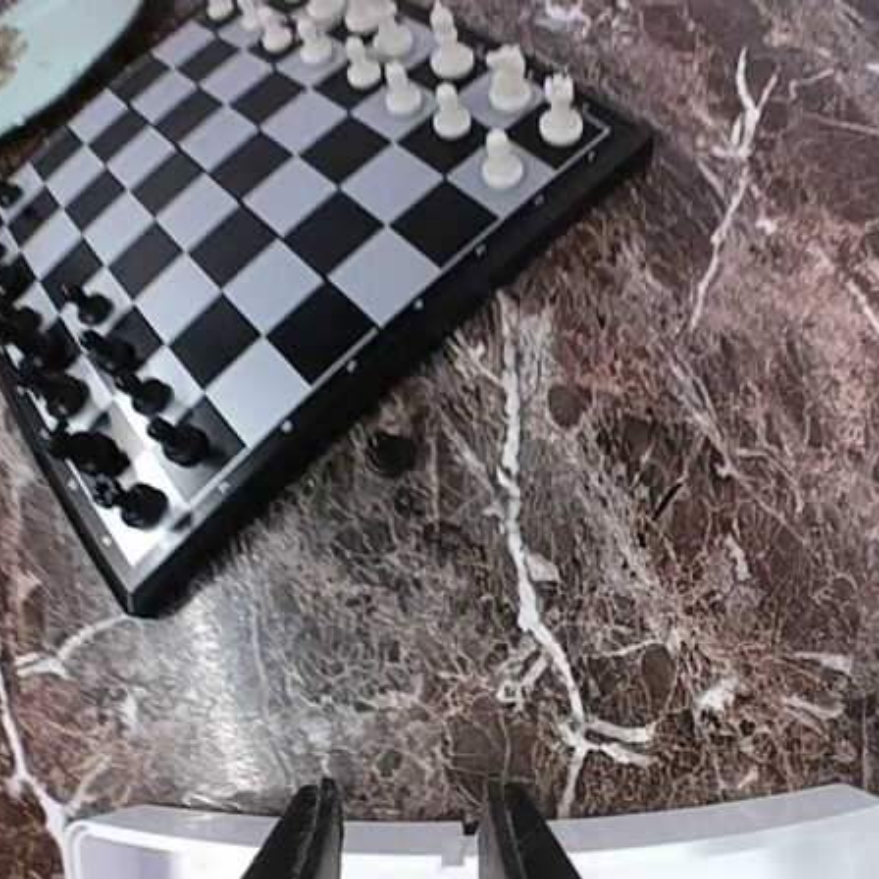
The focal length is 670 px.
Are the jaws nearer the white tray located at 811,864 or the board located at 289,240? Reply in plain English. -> The nearer one: the white tray.
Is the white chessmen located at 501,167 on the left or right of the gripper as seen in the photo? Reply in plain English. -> Pretty sure it's right.
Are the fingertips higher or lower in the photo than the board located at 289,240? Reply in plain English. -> The fingertips are lower in the photo.
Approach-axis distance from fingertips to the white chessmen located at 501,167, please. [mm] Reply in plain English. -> The white chessmen located at 501,167: 206 mm.
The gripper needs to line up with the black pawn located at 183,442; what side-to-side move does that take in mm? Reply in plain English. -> Should be 84 mm left.
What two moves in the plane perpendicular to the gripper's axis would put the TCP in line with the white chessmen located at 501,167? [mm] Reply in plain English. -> It's 35 mm right and 90 mm up.
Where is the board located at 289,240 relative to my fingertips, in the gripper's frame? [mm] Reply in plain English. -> Move the gripper 49 mm left, 60 mm up and 213 mm forward.
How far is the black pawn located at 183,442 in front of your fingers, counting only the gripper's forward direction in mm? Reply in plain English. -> 160 mm along the approach axis.
